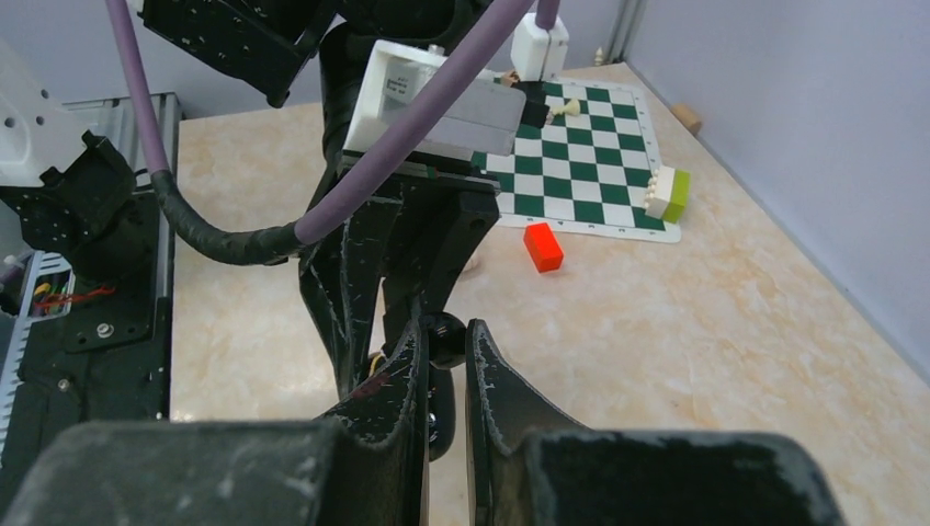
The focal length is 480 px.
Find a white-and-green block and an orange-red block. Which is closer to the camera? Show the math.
White-and-green block: pixel (669, 181), depth: about 58.2 cm
Orange-red block: pixel (541, 241), depth: about 52.1 cm
Compare the depths: 52.1 < 58.2
Answer: orange-red block
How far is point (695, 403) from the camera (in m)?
0.45
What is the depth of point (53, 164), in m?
0.36
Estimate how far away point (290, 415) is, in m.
0.41
